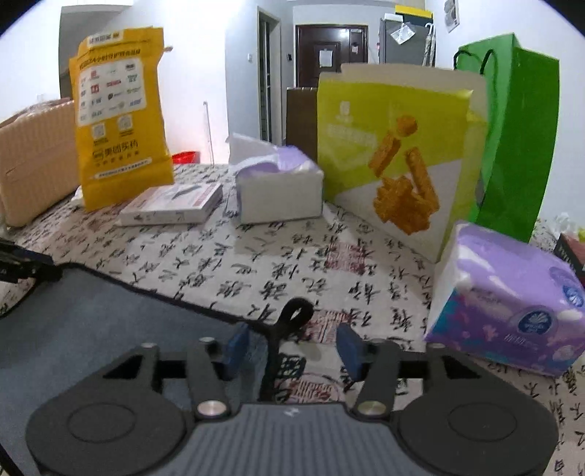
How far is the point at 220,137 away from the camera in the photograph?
2.545m

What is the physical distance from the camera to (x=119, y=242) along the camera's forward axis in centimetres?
29.9

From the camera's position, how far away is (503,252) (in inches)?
6.11

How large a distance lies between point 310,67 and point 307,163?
15.001 ft

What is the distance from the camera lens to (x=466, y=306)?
0.144 meters

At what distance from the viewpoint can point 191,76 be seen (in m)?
2.149

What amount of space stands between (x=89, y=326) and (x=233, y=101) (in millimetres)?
2876

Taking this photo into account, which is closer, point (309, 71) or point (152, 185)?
point (152, 185)

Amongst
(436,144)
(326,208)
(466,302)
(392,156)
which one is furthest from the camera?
(326,208)

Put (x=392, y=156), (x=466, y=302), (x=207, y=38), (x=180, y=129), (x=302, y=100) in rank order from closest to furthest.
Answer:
(x=466, y=302), (x=392, y=156), (x=302, y=100), (x=207, y=38), (x=180, y=129)

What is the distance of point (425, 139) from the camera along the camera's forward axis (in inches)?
8.32

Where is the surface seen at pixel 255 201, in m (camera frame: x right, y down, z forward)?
(-0.045, -0.071, 0.305)

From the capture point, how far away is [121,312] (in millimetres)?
189

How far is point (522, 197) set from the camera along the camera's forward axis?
0.228 metres

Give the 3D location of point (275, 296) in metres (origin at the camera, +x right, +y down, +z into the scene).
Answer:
(-0.015, 0.027, 0.224)

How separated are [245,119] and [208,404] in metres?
3.244

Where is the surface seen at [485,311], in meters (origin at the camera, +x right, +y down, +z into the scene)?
(0.119, 0.029, 0.138)

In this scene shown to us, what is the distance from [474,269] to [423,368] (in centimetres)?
9.8

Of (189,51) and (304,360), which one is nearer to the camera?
(304,360)

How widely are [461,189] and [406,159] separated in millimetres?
63

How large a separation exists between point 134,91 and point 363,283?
0.430 m

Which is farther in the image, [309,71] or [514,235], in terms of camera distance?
[309,71]

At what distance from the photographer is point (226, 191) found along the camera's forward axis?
414 mm
